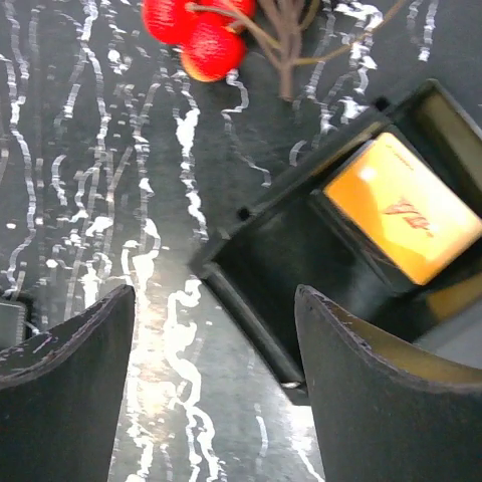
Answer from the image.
If I slice the image with a vertical cut through the gripper, which piece, right or left, would not contain the thin credit card at pixel [388, 191]? Answer: left
If the camera pans right, does the thin credit card at pixel [388, 191] leave the frame later or earlier than whatever is at the centre right now? Answer: later
